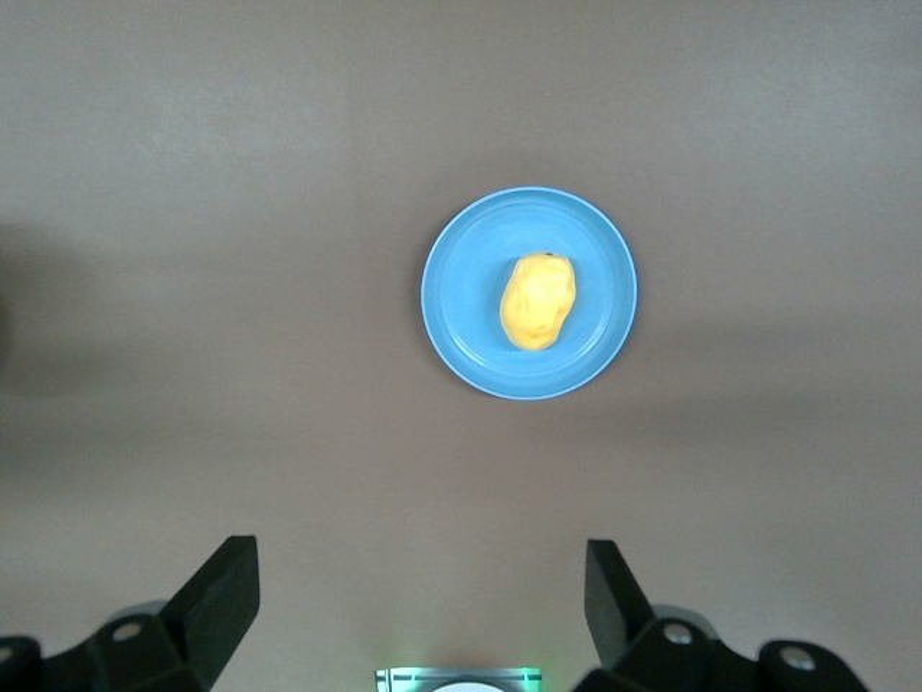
Should the gripper translate right or left in the image frame to decrease separation from the light-blue plate near (461, 302)? Answer: right
Is the gripper's fingertip position past the light-blue plate near (461, 302) after moving 8 in forward? Write 1 for yes and 0 for no. Answer: 0
Which sideways direction, as seen in the image, moves the gripper away from the yellow potato? Answer: left
